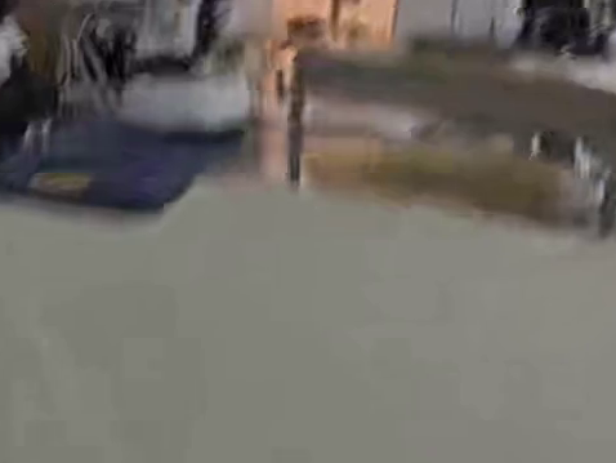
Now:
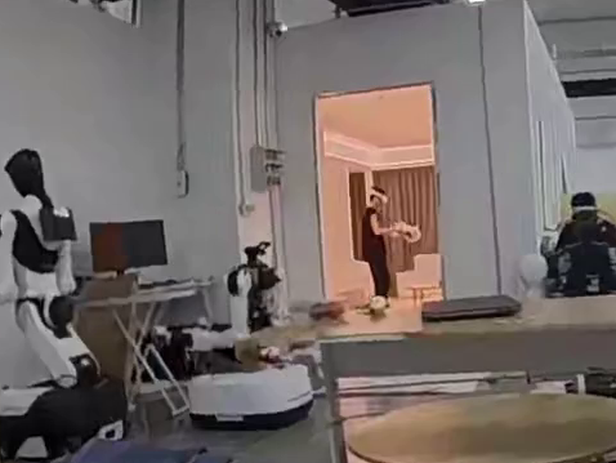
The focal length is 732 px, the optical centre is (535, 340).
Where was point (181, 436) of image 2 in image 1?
[120, 138]
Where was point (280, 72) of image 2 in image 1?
out of view
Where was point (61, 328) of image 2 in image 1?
[0, 18]
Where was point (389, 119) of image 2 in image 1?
out of view
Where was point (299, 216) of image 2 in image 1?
out of view
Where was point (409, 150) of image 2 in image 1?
out of view
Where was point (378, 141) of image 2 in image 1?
out of view
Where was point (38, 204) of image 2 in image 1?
out of view
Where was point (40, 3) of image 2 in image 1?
out of view
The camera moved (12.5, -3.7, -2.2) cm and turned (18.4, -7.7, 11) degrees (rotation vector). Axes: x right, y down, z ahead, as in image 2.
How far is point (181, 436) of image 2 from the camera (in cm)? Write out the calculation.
Same point in image 1: (120, 138)
Lens distortion: too large to triangulate
Depth ~ 356.6 cm
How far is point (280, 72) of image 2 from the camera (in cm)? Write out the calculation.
Same point in image 1: out of view, so can't triangulate
Depth ~ 622.4 cm
